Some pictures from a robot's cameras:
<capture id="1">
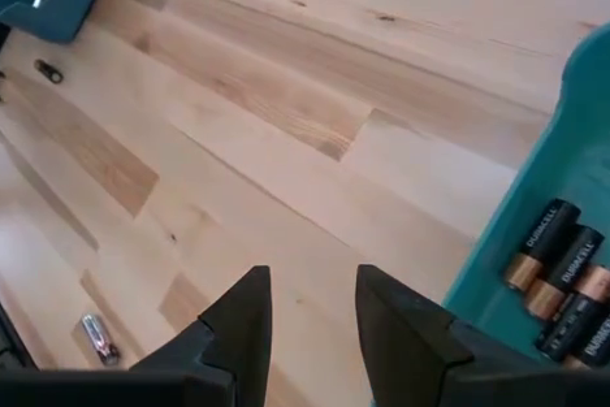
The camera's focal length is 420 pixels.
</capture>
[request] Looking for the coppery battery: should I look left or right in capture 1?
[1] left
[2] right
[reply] 2
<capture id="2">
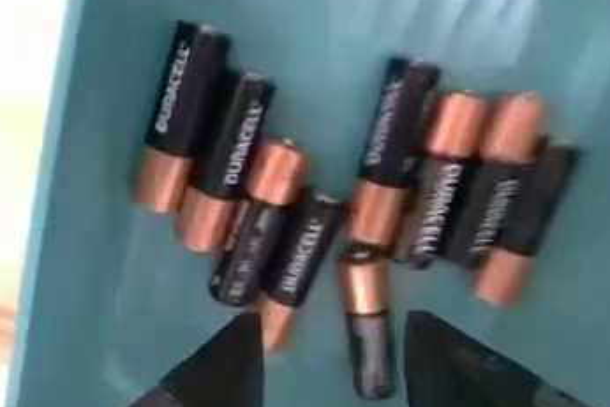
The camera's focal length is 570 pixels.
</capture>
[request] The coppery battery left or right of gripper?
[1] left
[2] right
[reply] 1
